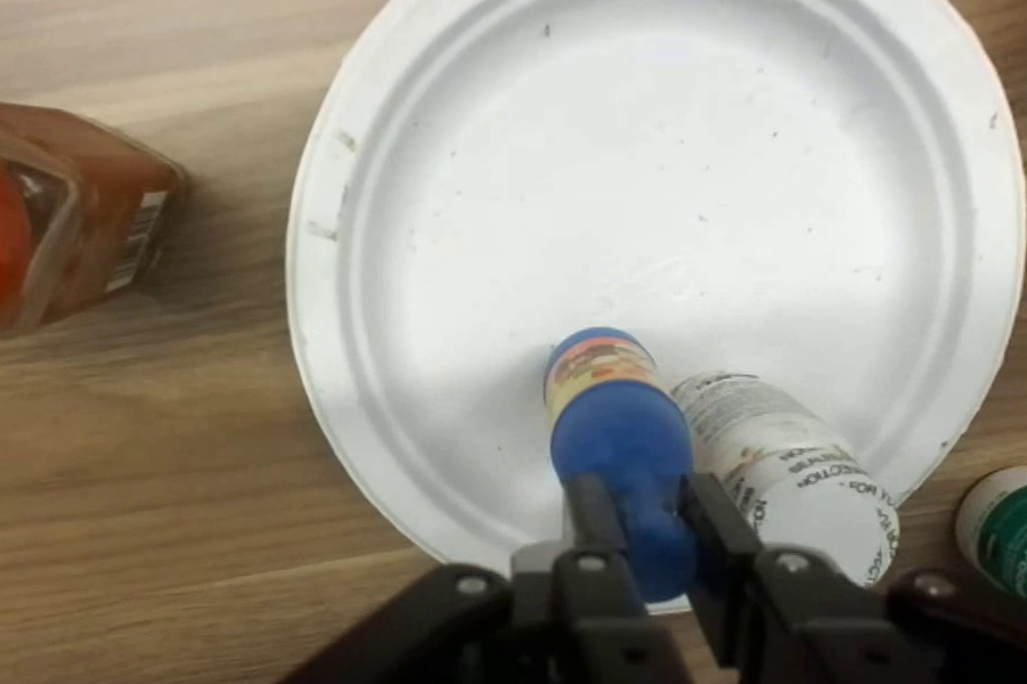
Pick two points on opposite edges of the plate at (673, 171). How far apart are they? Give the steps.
Physical size ≈ 21.7 cm
Opposite edges: (286, 285), (1023, 285)
Size in pixels = 1023 - 286 = 737 px
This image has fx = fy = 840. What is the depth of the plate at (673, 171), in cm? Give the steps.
Distance from the camera = focal length * physical size / size in pixels = 840 * 21.7 / 737 = 24.7 cm
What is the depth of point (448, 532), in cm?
26.9
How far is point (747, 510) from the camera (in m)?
0.200
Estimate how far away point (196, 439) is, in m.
0.278
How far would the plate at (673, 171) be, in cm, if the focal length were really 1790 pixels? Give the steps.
Distance from the camera = focal length * physical size / size in pixels = 1790 * 21.7 / 737 = 52.7 cm
